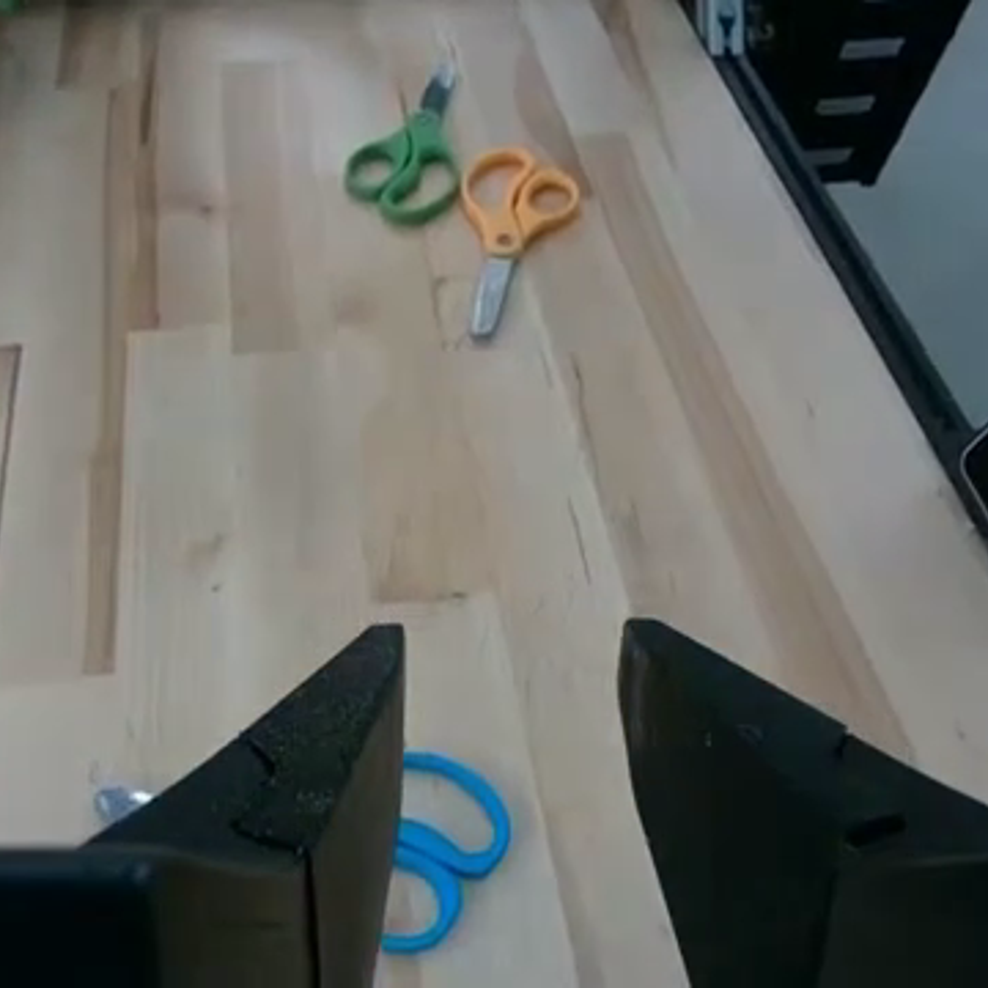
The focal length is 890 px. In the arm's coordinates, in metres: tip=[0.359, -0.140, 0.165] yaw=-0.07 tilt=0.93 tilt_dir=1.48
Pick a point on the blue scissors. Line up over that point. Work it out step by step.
Blue scissors: pixel (429, 854)
Going straight down, the gripper lands at: (450, 903)
Offset right in the picture ~ -0.006 m
Offset up in the picture ~ 0.013 m
Picture right, in the arm's axes = (cos(yaw), sin(yaw)) = (cos(-0.07), sin(-0.07)) = (0.998, -0.070)
Picture up, in the arm's axes = (-sin(yaw), cos(yaw)) = (0.070, 0.998)
Move = offset right * picture right + offset up * picture up = -0.006 * (0.998, -0.070) + 0.013 * (0.070, 0.998) = (-0.005, 0.013) m
Goal = tip + move = (0.359, -0.140) + (-0.005, 0.013) = (0.354, -0.127) m
Distance to move = sqrt((-0.005)**2 + 0.013**2) = 0.014 m
Already lined up (within 0.02 m)? 0.014 < 0.02, so yes
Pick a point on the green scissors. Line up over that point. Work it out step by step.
Green scissors: pixel (415, 149)
Going straight down, the gripper lands at: (450, 903)
Offset right in the picture ~ -0.015 m
Offset up in the picture ~ 0.342 m
Picture right, in the arm's axes = (cos(yaw), sin(yaw)) = (cos(-0.07), sin(-0.07)) = (0.998, -0.070)
Picture up, in the arm's axes = (-sin(yaw), cos(yaw)) = (0.070, 0.998)
Move = offset right * picture right + offset up * picture up = -0.015 * (0.998, -0.070) + 0.342 * (0.070, 0.998) = (0.009, 0.342) m
Goal = tip + move = (0.359, -0.140) + (0.009, 0.342) = (0.368, 0.202) m
Distance to move = sqrt(0.009**2 + 0.342**2) = 0.342 m
Already lined up (within 0.02 m)? 0.342 >= 0.02, so no
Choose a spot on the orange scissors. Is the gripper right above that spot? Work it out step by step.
Orange scissors: pixel (514, 220)
Going straight down, the gripper lands at: (450, 903)
Offset right in the picture ~ 0.032 m
Offset up in the picture ~ 0.292 m
Picture right, in the arm's axes = (cos(yaw), sin(yaw)) = (cos(-0.07), sin(-0.07)) = (0.998, -0.070)
Picture up, in the arm's axes = (-sin(yaw), cos(yaw)) = (0.070, 0.998)
Move = offset right * picture right + offset up * picture up = 0.032 * (0.998, -0.070) + 0.292 * (0.070, 0.998) = (0.052, 0.289) m
Goal = tip + move = (0.359, -0.140) + (0.052, 0.289) = (0.411, 0.149) m
Distance to move = sqrt(0.052**2 + 0.289**2) = 0.294 m
Lined up (within 0.02 m)? 0.294 >= 0.02, so no
